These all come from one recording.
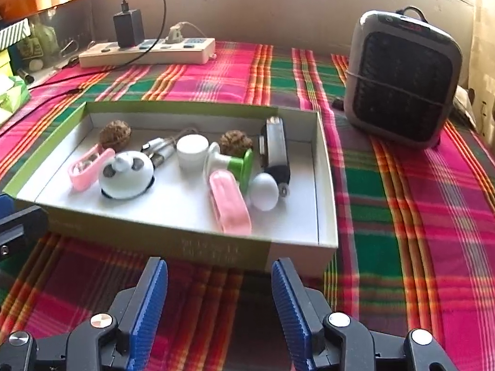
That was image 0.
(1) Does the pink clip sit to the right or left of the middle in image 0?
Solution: left
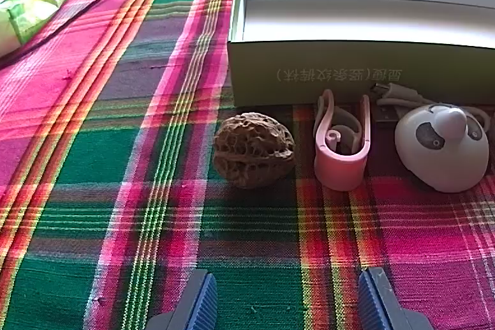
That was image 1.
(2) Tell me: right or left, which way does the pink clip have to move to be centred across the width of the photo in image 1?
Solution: left
